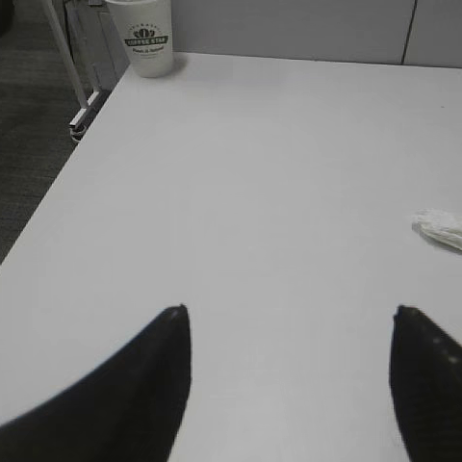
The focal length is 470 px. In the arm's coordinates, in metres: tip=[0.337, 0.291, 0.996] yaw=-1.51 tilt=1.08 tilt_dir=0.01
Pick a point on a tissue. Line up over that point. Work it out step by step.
Tissue: pixel (459, 231)
Where the gripper would land: below the image
Error right in the image ≈ 0.187 m
Error up in the image ≈ 0.236 m
Image right, in the arm's axes = (cos(yaw), sin(yaw)) = (cos(-1.51), sin(-1.51)) = (0.061, -0.998)
Image up, in the arm's axes = (-sin(yaw), cos(yaw)) = (0.998, 0.061)
Move = error right · image right + error up · image up = 0.187 · (0.061, -0.998) + 0.236 · (0.998, 0.061) = (0.247, -0.172) m
Target = tip + move = (0.337, 0.291) + (0.247, -0.172) = (0.584, 0.119) m
Distance to move = √(0.247² + (-0.172)²) = 0.301 m
Lined up before moving (within 0.02 m)? 0.301 ≥ 0.02, so no
